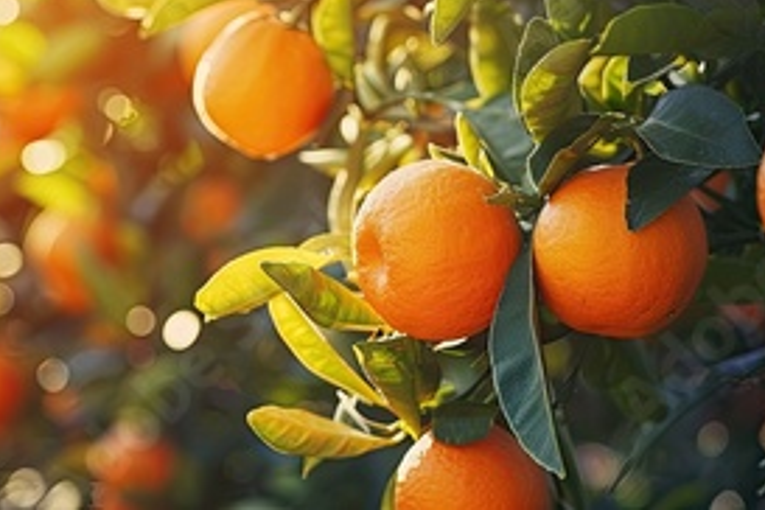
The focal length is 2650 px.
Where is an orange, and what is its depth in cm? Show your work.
Location: (435, 250)
Edge pixels: (427, 161), (438, 340)
Size in pixels = √((438 - 427)² + (340 - 161)²) = 179 px
Physical size ≈ 7.1 cm
Depth = focal length · physical size / size in pixels = 2650 · 7.1 / 179 = 105.1 cm
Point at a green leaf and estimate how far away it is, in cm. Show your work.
Location: (522, 368)
Edge pixels: (525, 245), (539, 463)
Size in pixels = √((539 - 525)² + (463 - 245)²) = 218 px
Physical size ≈ 8.4 cm
Depth = focal length · physical size / size in pixels = 2650 · 8.4 / 218 = 102.1 cm
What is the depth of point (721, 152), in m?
0.985
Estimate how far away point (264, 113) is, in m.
1.234
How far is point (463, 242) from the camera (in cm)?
103.6
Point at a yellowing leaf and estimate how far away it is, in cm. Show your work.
Location: (312, 435)
Edge pixels: (247, 421), (399, 441)
Size in pixels = √((399 - 247)² + (441 - 421)²) = 153 px
Physical size ≈ 6.4 cm
Depth = focal length · physical size / size in pixels = 2650 · 6.4 / 153 = 110.8 cm
